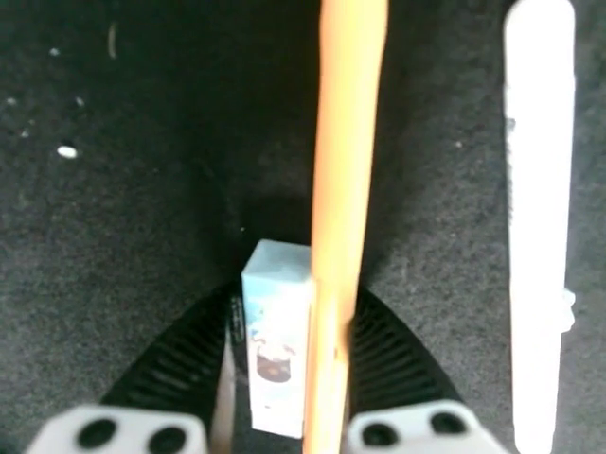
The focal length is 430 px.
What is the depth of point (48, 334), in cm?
15.3
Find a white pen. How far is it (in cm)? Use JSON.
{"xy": [540, 26], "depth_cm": 9.4}
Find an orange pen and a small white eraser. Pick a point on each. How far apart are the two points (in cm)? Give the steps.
Orange pen: pixel (352, 24), depth ≈ 7.7 cm
Small white eraser: pixel (276, 274), depth ≈ 11.2 cm
Difference across the image ≈ 5.2 cm
Depth difference = 11.2 - 7.7 = 3.5 cm
Total distance = sqrt(difference across the image^2 + depth difference^2) = sqrt(5.2^2 + 3.5^2) = 6.3 cm
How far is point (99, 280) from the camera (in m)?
0.14
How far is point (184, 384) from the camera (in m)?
0.09
